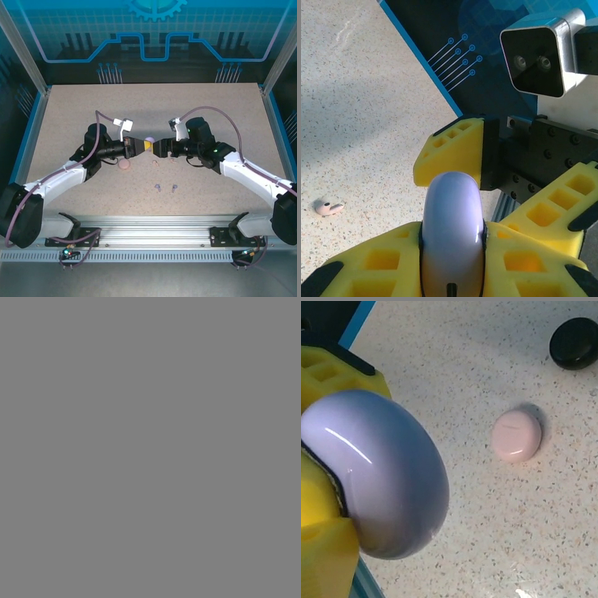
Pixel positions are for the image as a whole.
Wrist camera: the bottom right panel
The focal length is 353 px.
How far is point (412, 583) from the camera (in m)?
0.348
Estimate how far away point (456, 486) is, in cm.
35.8
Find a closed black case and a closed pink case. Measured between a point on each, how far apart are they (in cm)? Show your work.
Closed black case: pixel (577, 343), depth: about 30.5 cm
Closed pink case: pixel (517, 435), depth: about 31.0 cm
Gap across the image: about 9.5 cm
Depth gap = 31.0 - 30.5 = 0.5 cm
Total distance = sqrt(gap across the image^2 + depth gap^2) = sqrt(9.5^2 + 0.5^2) = 9.5 cm
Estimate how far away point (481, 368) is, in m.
0.395
